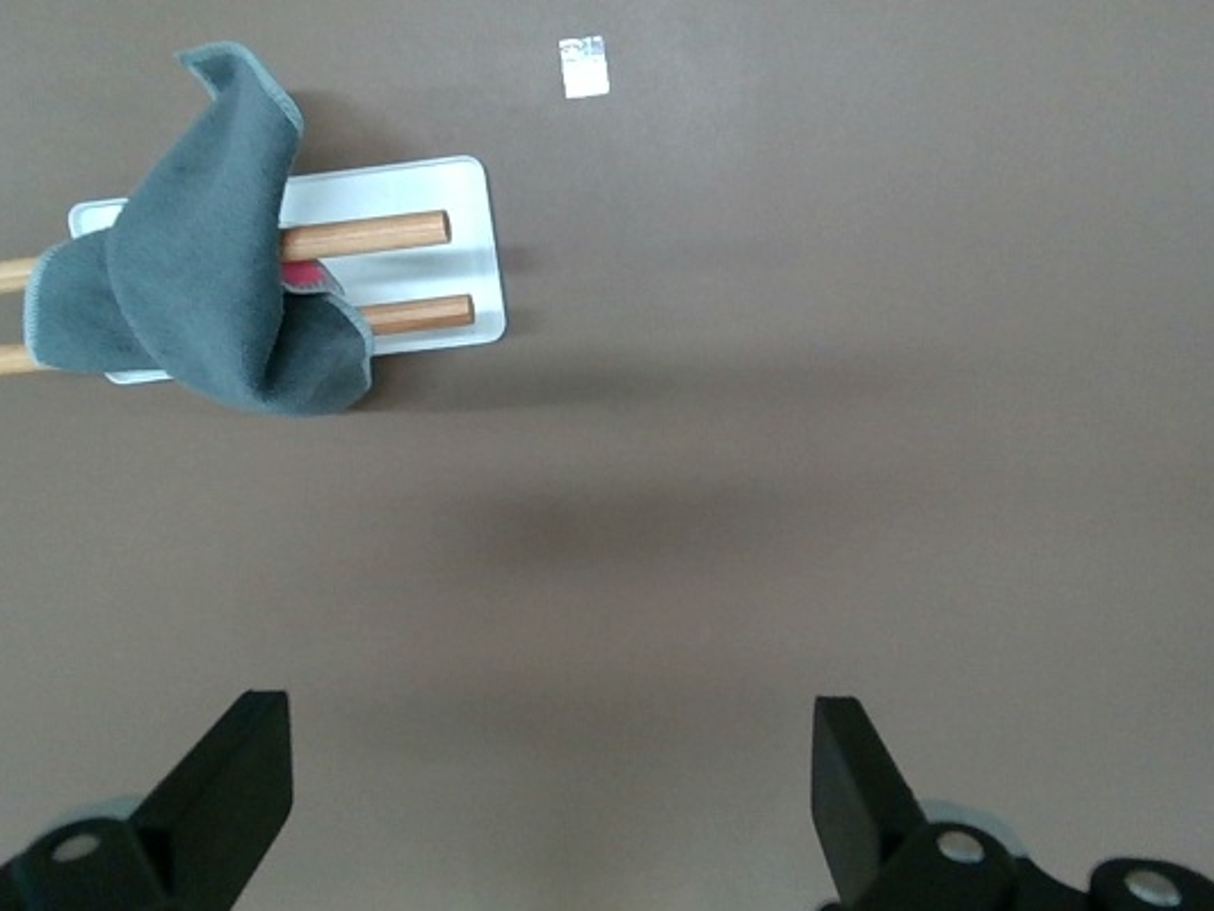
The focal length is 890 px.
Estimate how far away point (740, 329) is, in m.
0.517
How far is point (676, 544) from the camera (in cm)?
54.3
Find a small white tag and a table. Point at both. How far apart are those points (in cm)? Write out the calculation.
Small white tag: pixel (585, 67), depth ≈ 48.8 cm
Table: pixel (904, 323), depth ≈ 51.6 cm
Gap across the image ≈ 23.2 cm
Depth gap = 51.6 - 48.8 = 2.8 cm
Straight-line distance = √(gap across the image² + depth gap²) = √(23.2² + 2.8²) = 23.4 cm
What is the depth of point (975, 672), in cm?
55.9
